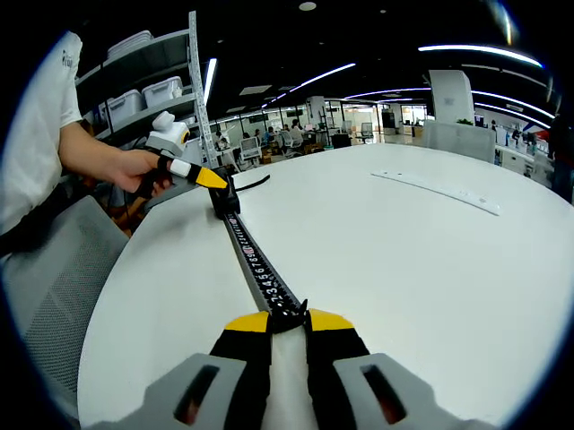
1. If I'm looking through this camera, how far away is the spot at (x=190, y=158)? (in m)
approximately 1.12 m
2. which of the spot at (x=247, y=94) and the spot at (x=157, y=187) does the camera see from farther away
the spot at (x=247, y=94)
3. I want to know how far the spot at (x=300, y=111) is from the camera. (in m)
approximately 5.32 m
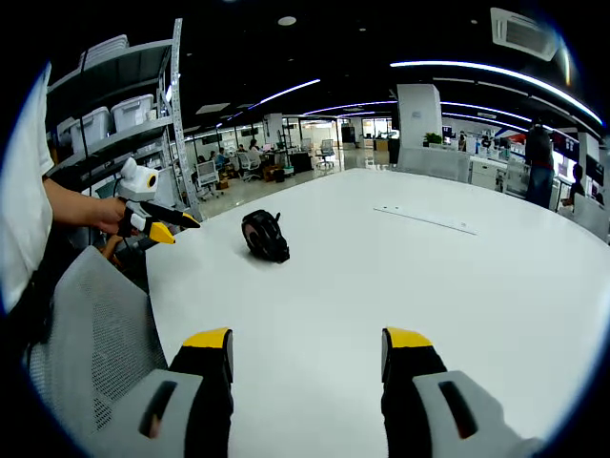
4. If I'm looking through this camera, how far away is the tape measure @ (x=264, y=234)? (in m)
approximately 0.35 m
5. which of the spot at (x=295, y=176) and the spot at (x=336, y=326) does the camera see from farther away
the spot at (x=295, y=176)
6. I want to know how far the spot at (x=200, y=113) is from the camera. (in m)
approximately 4.18 m
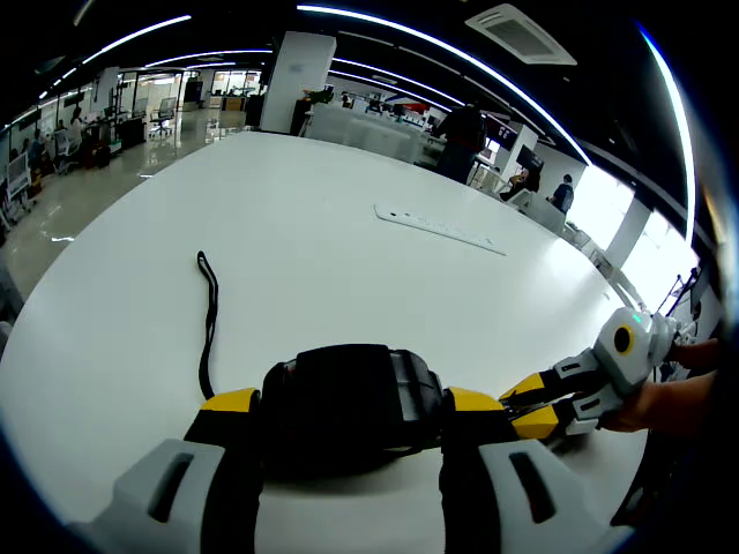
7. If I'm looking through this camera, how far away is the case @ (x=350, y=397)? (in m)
approximately 0.08 m
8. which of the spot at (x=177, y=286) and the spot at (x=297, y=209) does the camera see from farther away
the spot at (x=297, y=209)
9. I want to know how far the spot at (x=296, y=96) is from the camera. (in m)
approximately 3.60 m
